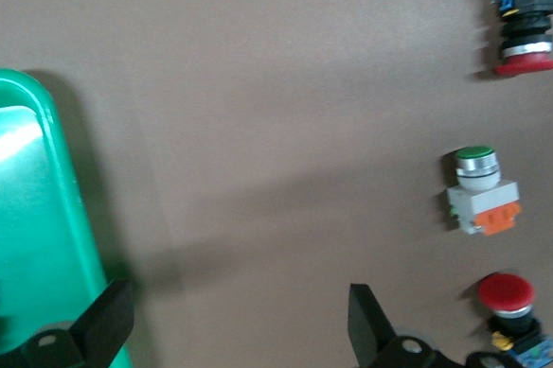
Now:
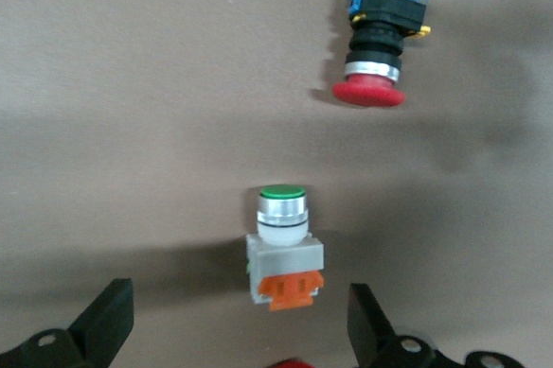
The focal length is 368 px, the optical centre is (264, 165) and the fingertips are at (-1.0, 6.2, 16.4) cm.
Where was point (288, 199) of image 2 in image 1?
[483, 156]
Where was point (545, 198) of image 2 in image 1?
out of view
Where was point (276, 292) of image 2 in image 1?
[488, 222]
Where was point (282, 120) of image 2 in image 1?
[455, 100]
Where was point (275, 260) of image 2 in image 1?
[483, 200]
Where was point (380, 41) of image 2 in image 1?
[535, 26]
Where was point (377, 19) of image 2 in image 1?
[529, 10]
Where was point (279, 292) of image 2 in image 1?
[490, 222]
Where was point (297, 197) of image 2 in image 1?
[490, 153]
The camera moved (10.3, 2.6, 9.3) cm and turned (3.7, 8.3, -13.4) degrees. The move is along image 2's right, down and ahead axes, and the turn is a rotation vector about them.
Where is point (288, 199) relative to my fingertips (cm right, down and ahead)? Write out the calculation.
Same point in image 1: (483, 156)
Lens distortion: small
Corrected for the turn = (483, 156) rotated by (-3.7, -8.3, 13.4) degrees = (411, 221)
Parallax in x = 411 - 288 = 123 px
Pixels from centre = 411 - 264 = 147 px
Depth = (focal length · move right - pixels from centre · move ahead) / parallax = (368 · 10.3 - 147 · 9.3) / 123 = (3790.4 - 1367.1) / 123 = 2423.3 / 123 = 19.7 cm
Right of the camera = (x - centre x) · depth / focal length = (288 - 264) · 19.7 / 368 = 1.3 cm
Down from the camera = (y - centre y) · depth / focal length = (199 - 165) · 19.7 / 368 = 1.8 cm
From the fingertips = (right, down, depth) - fingertips = (1.3, 1.8, 19.7) - (-1.0, 6.2, 16.4) = (2.3, -4.4, 3.3) cm
Would closing now pinch that exact spot? no
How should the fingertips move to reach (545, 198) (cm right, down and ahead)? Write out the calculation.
Same point in image 1: out of view, so can't triangulate
Depth by eye ≈ 26.5 cm
Right of the camera ≈ 20.5 cm
Down from the camera ≈ 2.4 cm
From the fingertips = (right, down, depth) - fingertips = (20.5, 2.4, 26.5) - (-1.0, 6.2, 16.4) = (21.5, -3.8, 10.1) cm
Would closing now pinch that exact spot? no
